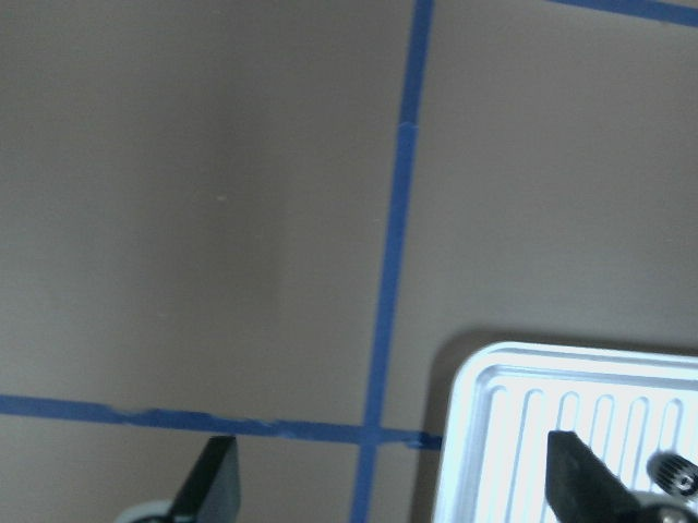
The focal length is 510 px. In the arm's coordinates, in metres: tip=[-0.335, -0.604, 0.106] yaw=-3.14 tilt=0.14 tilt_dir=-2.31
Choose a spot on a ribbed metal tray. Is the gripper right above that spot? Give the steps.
Ribbed metal tray: at (628, 403)
Spot straight below the gripper: (356, 373)
Gap right in the image ≈ 0.149 m
Gap up in the image ≈ -0.023 m
Image right, in the arm's axes = (cos(yaw), sin(yaw)) = (cos(-3.14), sin(-3.14)) = (-1.000, -0.002)
Image up, in the arm's axes = (-sin(yaw), cos(yaw)) = (0.002, -1.000)
Move = gap right * image right + gap up * image up = 0.149 * (-1.000, -0.002) + (-0.023) * (0.002, -1.000) = (-0.149, 0.023) m
Target = tip + move = (-0.335, -0.604) + (-0.149, 0.023) = (-0.484, -0.581) m
Length of the move = sqrt((-0.149)^2 + 0.023^2) = 0.151 m
Lined up (within 0.02 m)? 0.151 >= 0.02, so no
